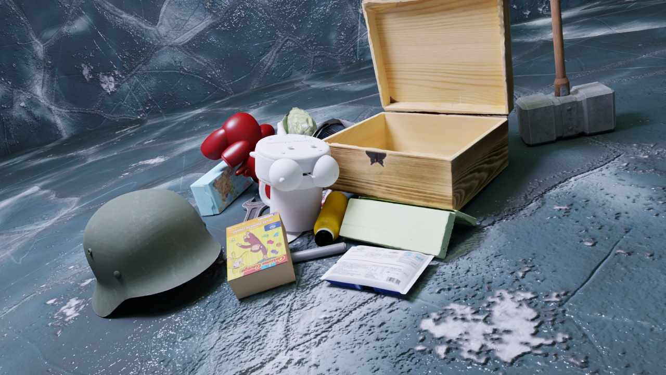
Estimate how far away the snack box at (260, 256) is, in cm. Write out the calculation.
Endpoints: (245, 221), (267, 289)
True size ≈ 11.0 cm
Apparent size = √((267 − 245)² + (289 − 221)²) = 71 px
Focal length ≈ 480 px
Distance = focal length × true size ÷ apparent size = 480 × 11.0 ÷ 71 = 74.4 cm
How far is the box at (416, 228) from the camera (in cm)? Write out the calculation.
Endpoints: (350, 199), (475, 225)
True size ≈ 19.7 cm
Apparent size = √((475 − 350)² + (225 − 199)²) = 128 px
Distance = focal length × true size ÷ apparent size = 480 × 19.7 ÷ 128 = 73.9 cm
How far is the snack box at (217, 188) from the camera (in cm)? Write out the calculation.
Endpoints: (200, 214), (244, 176)
True size ≈ 13.4 cm
Apparent size = √((244 − 200)² + (214 − 176)²) = 58 px
Distance = focal length × true size ÷ apparent size = 480 × 13.4 ÷ 58 = 110.9 cm
